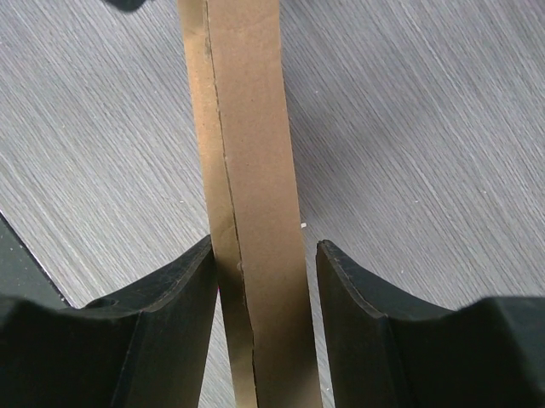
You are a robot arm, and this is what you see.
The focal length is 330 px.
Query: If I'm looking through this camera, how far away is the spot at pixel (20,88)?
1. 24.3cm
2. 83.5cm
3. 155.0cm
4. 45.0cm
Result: 1
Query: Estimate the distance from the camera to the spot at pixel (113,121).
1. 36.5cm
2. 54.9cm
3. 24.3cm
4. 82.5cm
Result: 3
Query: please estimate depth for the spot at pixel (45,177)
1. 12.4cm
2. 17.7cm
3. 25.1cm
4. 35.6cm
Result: 3
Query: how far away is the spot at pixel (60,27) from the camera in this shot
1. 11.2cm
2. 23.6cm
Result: 2
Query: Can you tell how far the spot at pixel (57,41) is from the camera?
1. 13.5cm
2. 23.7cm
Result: 2
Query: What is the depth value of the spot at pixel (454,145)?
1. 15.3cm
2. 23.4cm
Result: 2
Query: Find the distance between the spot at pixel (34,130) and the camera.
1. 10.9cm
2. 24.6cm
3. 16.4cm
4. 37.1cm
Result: 2
